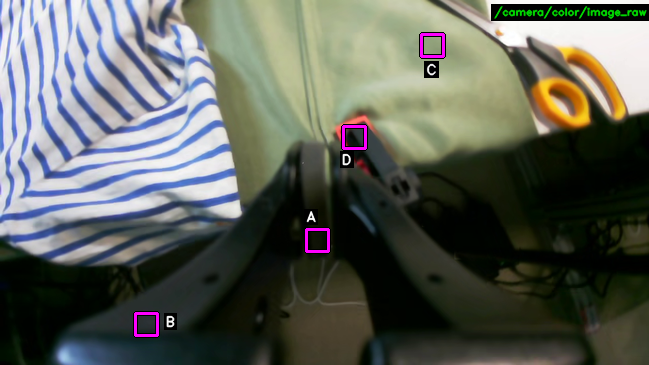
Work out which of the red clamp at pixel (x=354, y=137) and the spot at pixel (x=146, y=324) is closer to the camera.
spot at pixel (x=146, y=324)
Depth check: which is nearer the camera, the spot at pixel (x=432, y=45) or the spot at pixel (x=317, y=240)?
spot at pixel (x=317, y=240)
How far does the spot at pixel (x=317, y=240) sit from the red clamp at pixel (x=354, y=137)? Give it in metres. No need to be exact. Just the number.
0.12
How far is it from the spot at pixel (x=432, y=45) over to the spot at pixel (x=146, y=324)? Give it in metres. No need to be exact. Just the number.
0.28
